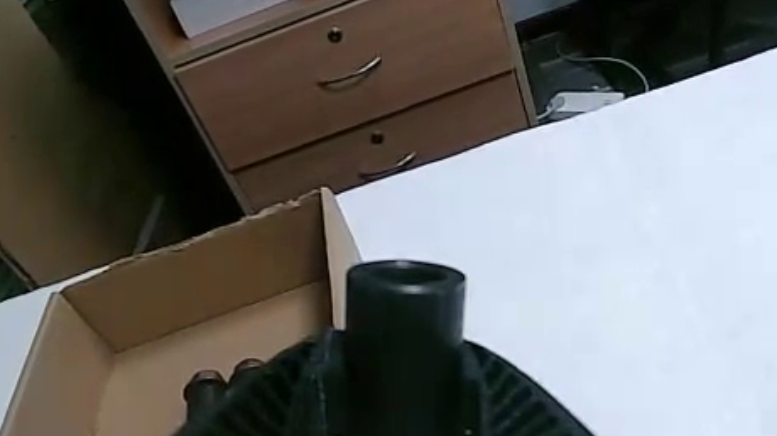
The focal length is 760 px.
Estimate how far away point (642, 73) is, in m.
1.34
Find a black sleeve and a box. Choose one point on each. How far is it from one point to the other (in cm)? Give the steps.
Black sleeve: pixel (401, 374), depth ≈ 13.1 cm
Box: pixel (54, 399), depth ≈ 32.9 cm
Offset across the image ≈ 15.6 cm
Depth offset = 32.9 - 13.1 = 19.8 cm
Straight-line distance = √(offset across the image² + depth offset²) = √(15.6² + 19.8²) = 25.2 cm
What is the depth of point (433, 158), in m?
1.06
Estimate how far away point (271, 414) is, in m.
0.11
